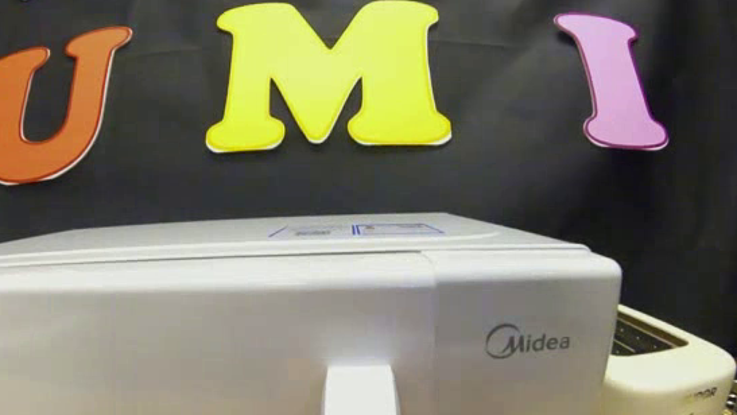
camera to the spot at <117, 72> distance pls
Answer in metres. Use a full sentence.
The spot at <117, 72> appears at a camera distance of 0.563 m.
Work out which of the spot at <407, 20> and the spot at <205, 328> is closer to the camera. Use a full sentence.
The nearer to the camera, of the spot at <407, 20> and the spot at <205, 328>, is the spot at <205, 328>.
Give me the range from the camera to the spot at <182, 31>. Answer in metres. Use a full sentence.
The distance between the camera and the spot at <182, 31> comes out to 0.586 m.
